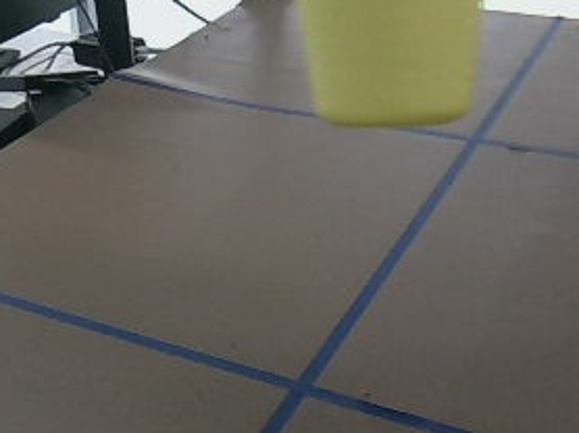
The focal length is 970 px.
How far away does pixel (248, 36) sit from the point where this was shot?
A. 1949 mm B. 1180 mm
B
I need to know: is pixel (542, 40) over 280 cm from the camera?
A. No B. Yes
A
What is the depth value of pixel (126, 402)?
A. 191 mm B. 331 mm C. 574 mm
C
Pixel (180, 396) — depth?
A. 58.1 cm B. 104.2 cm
A
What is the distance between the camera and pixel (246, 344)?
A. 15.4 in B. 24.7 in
B
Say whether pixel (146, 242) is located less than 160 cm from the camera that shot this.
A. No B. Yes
B
